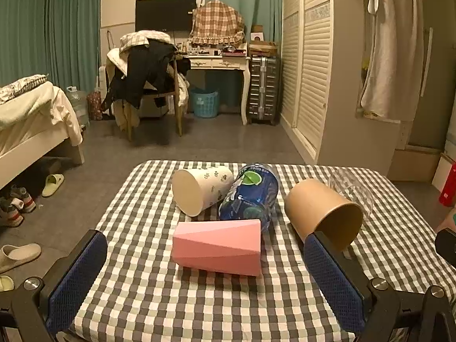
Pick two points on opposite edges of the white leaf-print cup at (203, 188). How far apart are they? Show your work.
True size: about 5.9 cm
Edges: (202, 168), (205, 209)
Apparent size = sqrt((205 - 202)^2 + (209 - 168)^2) = 41 px
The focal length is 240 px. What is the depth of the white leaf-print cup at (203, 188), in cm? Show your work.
Depth = focal length * true size / apparent size = 240 * 5.9 / 41 = 34.5 cm
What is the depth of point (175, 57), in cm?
186.4
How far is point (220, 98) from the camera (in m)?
2.768
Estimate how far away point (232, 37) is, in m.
2.377
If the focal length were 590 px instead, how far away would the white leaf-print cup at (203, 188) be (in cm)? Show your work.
Depth = focal length * true size / apparent size = 590 * 5.9 / 41 = 84.9 cm
